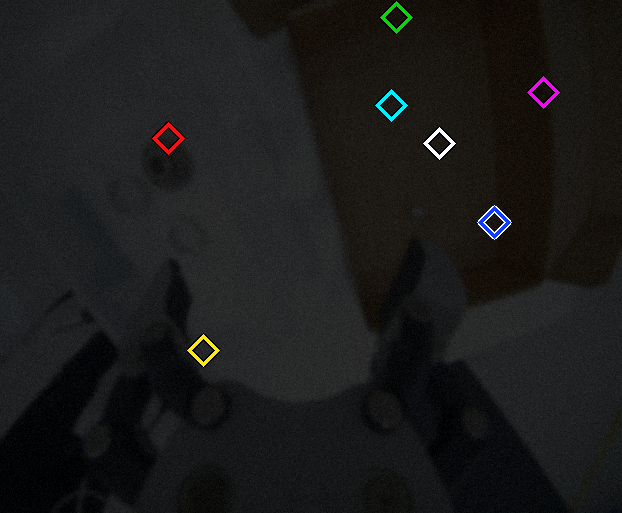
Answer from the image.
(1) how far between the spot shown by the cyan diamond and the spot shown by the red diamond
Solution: around 0.251 m
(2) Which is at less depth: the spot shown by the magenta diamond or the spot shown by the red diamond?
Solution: the spot shown by the magenta diamond
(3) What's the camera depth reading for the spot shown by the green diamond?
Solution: around 0.209 m
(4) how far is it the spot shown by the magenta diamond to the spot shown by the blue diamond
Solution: around 0.154 m
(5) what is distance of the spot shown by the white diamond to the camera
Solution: around 0.259 m
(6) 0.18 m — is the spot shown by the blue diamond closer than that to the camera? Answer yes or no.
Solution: no
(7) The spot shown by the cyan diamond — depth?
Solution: around 0.247 m
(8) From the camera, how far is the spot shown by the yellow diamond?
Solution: around 0.271 m
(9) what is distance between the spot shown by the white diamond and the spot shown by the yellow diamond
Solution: around 0.364 m
